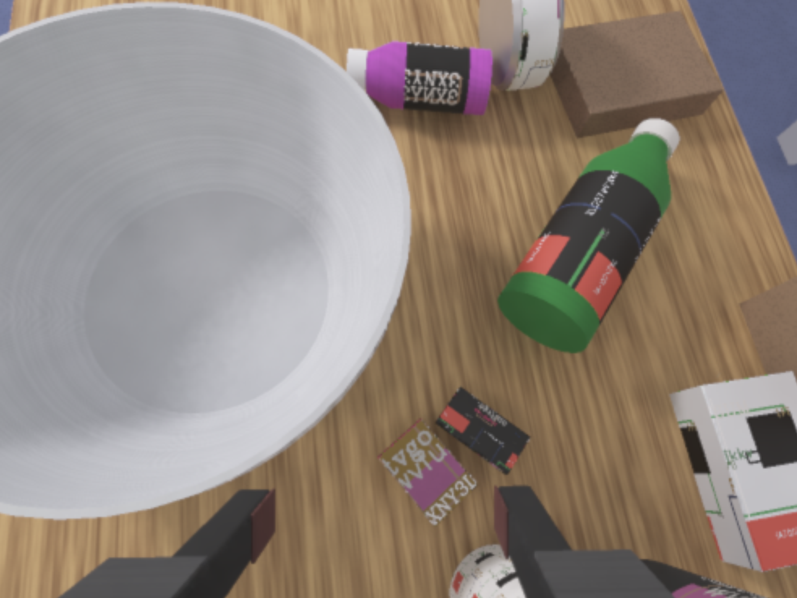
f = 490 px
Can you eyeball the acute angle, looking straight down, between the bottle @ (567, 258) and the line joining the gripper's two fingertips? 55 degrees
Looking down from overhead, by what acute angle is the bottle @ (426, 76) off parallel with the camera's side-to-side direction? 3 degrees
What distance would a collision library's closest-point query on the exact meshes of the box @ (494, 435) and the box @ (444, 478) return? 0.5cm
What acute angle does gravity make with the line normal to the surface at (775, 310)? 90 degrees
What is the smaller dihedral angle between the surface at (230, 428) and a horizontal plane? 54 degrees
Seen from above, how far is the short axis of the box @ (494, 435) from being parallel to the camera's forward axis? 36 degrees
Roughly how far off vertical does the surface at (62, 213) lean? 35 degrees
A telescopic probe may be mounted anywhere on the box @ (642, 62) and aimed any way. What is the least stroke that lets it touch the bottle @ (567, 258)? 1.8cm
